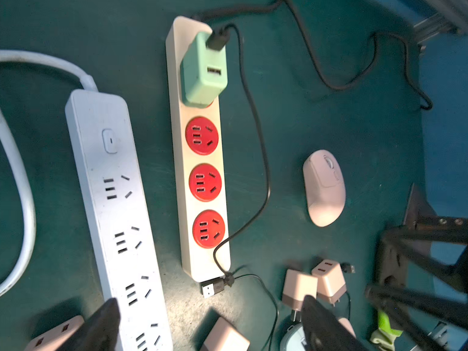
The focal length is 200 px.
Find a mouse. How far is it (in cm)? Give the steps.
Pixel: (322, 171)
Edges: (305, 190), (344, 185)
Apparent size = √((344 - 305)² + (190 - 185)²) = 39 px
Real size ≈ 5.4 cm
Distance = focal length × real size / apparent size = 200 × 5.4 / 39 = 27.7 cm
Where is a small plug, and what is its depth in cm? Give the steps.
Pixel: (211, 287)
Edges: (201, 291), (224, 283)
Apparent size = √((224 - 201)² + (291 - 283)²) = 24 px
Real size ≈ 2.7 cm
Distance = focal length × real size / apparent size = 200 × 2.7 / 24 = 22.5 cm
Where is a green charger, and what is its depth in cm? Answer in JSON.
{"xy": [203, 66], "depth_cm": 15.6}
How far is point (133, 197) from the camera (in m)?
0.172
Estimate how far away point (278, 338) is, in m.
0.279
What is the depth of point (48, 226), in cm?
17.1
